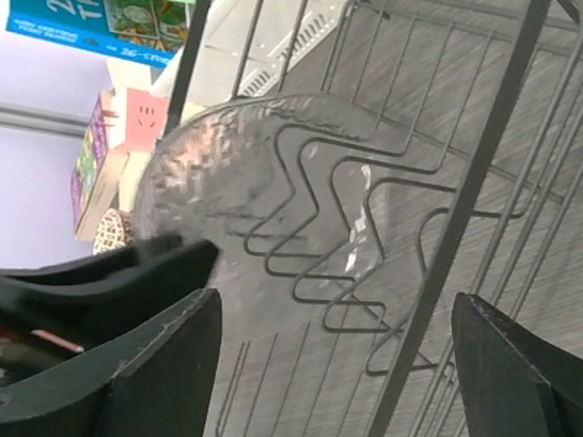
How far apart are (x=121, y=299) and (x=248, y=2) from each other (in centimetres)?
23.7

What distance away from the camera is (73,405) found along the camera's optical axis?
7.3 cm

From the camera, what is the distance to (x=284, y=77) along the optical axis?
483 mm

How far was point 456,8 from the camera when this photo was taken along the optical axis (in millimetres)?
329

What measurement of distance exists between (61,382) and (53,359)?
154 millimetres

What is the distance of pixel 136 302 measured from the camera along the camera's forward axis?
0.257 metres

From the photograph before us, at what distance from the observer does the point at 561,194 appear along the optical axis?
0.263 meters

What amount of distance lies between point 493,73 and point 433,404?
188mm

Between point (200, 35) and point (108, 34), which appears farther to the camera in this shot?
point (108, 34)

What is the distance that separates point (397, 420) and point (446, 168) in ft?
0.507

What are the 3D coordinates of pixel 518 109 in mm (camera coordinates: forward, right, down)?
(288, 118, -56)

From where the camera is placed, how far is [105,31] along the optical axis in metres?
0.424

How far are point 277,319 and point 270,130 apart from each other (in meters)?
0.110

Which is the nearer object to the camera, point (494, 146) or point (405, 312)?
point (494, 146)

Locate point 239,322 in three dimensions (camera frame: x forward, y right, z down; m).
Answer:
(0.314, -0.028, 0.057)

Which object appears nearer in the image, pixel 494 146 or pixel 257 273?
pixel 494 146

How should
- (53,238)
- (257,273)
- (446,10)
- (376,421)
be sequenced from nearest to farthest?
(376,421), (257,273), (446,10), (53,238)

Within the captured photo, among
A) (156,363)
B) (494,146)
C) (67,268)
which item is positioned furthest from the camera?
(67,268)

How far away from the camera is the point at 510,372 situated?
0.309 ft

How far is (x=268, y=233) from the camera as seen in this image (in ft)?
0.984

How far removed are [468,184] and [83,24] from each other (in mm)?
342

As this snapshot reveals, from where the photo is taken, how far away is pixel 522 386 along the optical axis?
0.088 metres

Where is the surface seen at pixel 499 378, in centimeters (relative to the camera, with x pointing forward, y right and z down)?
(10.1, 3.8, 2.9)
